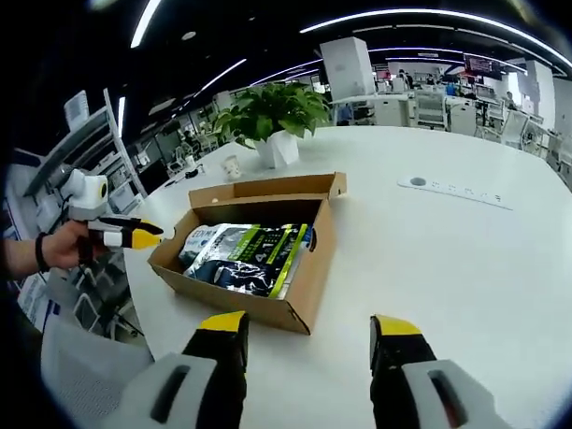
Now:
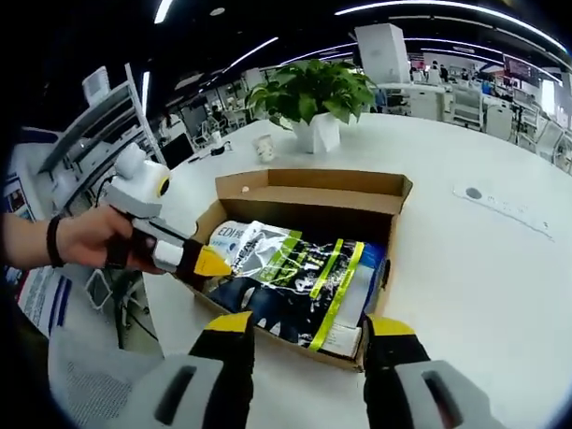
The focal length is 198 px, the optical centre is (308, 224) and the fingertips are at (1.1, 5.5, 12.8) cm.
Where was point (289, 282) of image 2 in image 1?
[250, 257]
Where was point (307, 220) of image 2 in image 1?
[261, 215]
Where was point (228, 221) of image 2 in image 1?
[201, 226]
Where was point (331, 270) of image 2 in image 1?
[283, 245]
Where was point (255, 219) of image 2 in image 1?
[223, 221]
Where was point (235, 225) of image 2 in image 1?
[206, 228]
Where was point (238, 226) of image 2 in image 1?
[209, 228]
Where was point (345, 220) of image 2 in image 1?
[288, 209]
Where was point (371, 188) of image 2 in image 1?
[313, 186]
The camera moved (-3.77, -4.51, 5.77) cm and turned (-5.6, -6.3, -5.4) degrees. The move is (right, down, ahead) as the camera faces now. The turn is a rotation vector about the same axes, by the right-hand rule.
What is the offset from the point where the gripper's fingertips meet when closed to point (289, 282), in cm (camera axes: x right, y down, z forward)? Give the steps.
In image 1: (250, 257)
Lens distortion: small
With the camera's turn undone = (250, 257) rotated by (5.6, 6.3, 5.4) degrees = (272, 232)
Shift in y = 232 - 282 = -50 px
Pixels from centre = 232 - 224 = 8 px
Depth = (focal length · move down - pixels from centre · move ahead) / shift = (198 · (-4.51) - 8 · 5.77) / (-50) = (-892.98 - 46.16) / (-50) = -939.14 / (-50) = 18.8 cm
Right of the camera ≈ -1.9 cm
Down from the camera ≈ 5.7 cm
From the fingertips = (right, down, depth) - fingertips = (-1.9, 5.7, 18.8) - (1.1, 5.5, 12.8) = (-3.0, 0.2, 6.0) cm
Is that point where the fingertips would close? no
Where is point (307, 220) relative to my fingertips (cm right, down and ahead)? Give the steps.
In image 1: (261, 215)
Lens distortion: small
With the camera's turn undone = (261, 215) rotated by (5.6, 6.3, 5.4) degrees = (285, 192)
Shift in y = 192 - 220 = -28 px
Pixels from centre = 192 - 224 = -32 px
Depth = (focal length · move down - pixels from centre · move ahead) / shift = (198 · (-4.51) - (-32) · 5.77) / (-28) = (-892.98 - (-184.64)) / (-28) = -708.34 / (-28) = 25.3 cm
Right of the camera = (x - centre x) · depth / focal length = (307 - 308) · 25.3 / 198 = -0.1 cm
Down from the camera = (y - centre y) · depth / focal length = (220 - 224) · 25.3 / 198 = -0.5 cm
From the fingertips = (right, down, depth) - fingertips = (-0.1, -0.5, 25.3) - (1.1, 5.5, 12.8) = (-1.2, -6.0, 12.5) cm
Is that point where the fingertips would close? no
